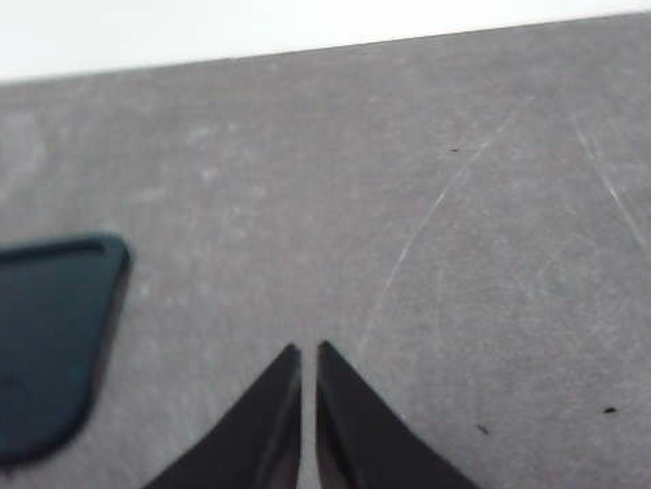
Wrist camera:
[INFO] point x=380, y=194 z-depth: 0.419 m
[INFO] depth at point x=464, y=53: 0.645 m
[INFO] point x=406, y=57 or point x=552, y=453 in front: point x=552, y=453
[INFO] viewer distance to point x=612, y=314: 0.308 m
